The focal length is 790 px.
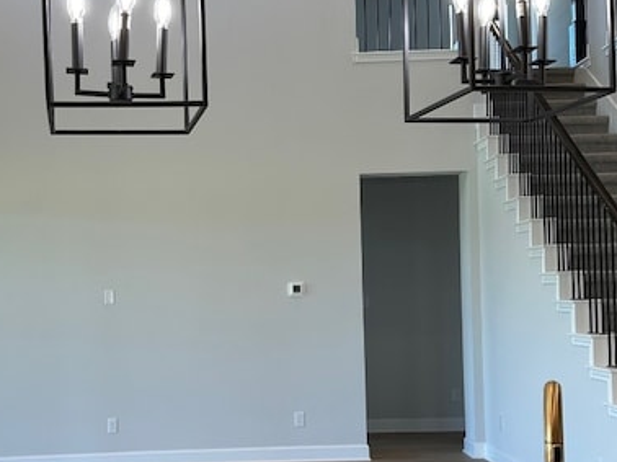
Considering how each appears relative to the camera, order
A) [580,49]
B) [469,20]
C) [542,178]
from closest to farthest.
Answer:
[469,20] → [542,178] → [580,49]

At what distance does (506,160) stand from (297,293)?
2.06 m

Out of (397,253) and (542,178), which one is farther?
(397,253)

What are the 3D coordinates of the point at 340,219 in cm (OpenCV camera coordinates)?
(28, -10, 712)

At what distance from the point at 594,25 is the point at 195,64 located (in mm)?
4009

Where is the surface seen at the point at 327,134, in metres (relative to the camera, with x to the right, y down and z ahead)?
(0.16, -0.85, 7.20)

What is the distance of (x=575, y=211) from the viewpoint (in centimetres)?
583

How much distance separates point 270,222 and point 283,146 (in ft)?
2.28

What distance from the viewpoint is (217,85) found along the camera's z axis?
7.14m

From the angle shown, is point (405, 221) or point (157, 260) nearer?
point (157, 260)

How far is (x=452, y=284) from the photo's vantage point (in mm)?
8978

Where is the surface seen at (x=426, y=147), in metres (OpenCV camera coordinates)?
(1.05, -0.73, 7.27)

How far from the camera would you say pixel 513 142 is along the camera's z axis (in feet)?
21.8

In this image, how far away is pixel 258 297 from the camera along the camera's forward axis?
698 centimetres

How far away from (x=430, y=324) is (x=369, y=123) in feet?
8.87

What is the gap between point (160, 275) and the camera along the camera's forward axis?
688 cm

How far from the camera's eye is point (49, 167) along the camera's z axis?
6839 millimetres

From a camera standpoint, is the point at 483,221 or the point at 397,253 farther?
the point at 397,253

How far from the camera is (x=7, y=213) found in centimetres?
676

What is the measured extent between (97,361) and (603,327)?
13.3 ft

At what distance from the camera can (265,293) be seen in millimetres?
6995

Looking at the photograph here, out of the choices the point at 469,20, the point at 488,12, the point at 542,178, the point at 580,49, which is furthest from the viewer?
the point at 580,49

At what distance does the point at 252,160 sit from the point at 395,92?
1.44 meters
